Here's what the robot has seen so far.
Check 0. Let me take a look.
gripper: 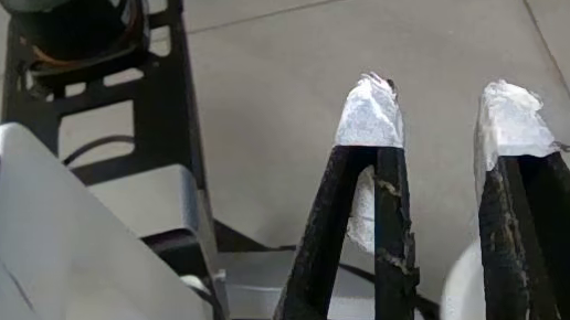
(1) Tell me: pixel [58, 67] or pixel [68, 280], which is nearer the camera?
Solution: Pixel [68, 280].
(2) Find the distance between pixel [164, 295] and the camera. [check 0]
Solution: Approx. 42.5 cm.
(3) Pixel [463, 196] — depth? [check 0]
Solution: Approx. 102.9 cm.
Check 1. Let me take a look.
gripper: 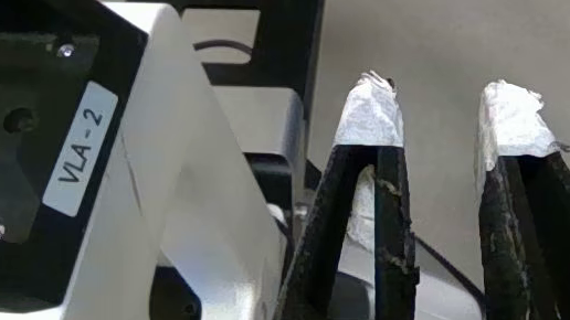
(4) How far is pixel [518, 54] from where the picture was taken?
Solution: Approx. 109.4 cm.
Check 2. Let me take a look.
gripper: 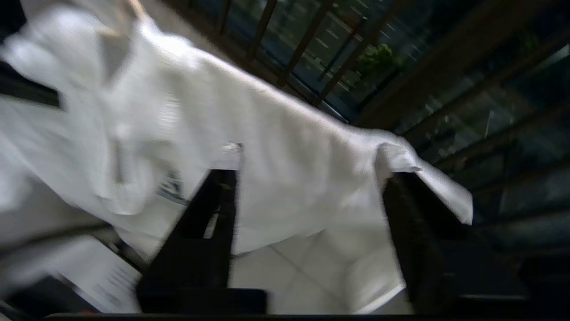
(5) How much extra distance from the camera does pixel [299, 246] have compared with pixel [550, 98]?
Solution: Approx. 50.9 cm.
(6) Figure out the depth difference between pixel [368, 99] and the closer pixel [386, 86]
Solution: Approx. 11.9 cm.
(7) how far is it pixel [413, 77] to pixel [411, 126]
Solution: Approx. 17.6 cm.
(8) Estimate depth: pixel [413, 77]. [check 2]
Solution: Approx. 69.9 cm.
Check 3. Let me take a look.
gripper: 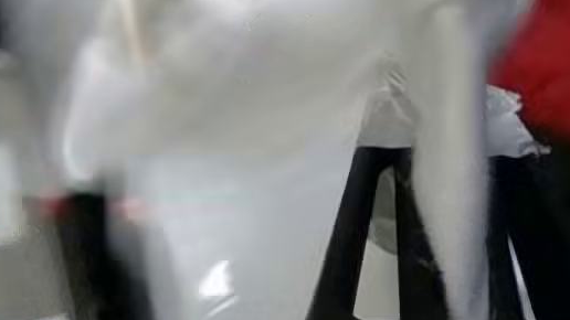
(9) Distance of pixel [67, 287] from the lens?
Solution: Approx. 52.3 cm.
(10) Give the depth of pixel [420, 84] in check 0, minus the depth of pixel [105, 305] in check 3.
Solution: 43.5 cm.
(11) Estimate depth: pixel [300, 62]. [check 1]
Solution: Approx. 52.5 cm.
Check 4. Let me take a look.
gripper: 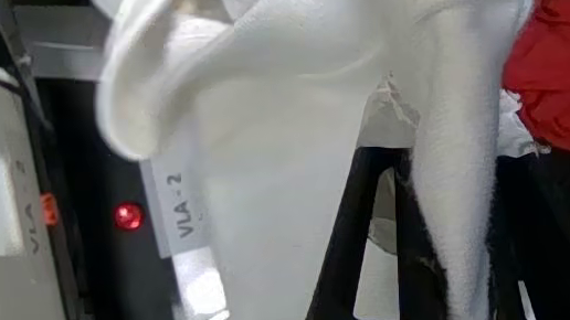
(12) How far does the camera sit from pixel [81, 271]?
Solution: Approx. 63.2 cm.
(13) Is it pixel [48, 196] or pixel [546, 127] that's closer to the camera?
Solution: Pixel [48, 196].
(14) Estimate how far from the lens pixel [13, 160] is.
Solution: Approx. 49.5 cm.
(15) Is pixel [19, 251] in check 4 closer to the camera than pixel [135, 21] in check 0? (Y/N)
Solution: Y.
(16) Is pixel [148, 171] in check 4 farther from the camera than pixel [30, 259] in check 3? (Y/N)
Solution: Y.
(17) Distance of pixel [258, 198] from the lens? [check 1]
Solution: Approx. 41.5 cm.
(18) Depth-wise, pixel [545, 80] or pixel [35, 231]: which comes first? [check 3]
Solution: Pixel [35, 231].
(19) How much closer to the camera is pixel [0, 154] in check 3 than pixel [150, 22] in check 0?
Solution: 16.4 cm.
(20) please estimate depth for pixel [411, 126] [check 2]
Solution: Approx. 83.3 cm.
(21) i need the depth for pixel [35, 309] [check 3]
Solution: Approx. 46.7 cm.
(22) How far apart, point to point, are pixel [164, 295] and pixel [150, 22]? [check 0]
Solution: Approx. 29.2 cm.
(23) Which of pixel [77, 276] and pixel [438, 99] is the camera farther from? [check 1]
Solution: Pixel [438, 99].
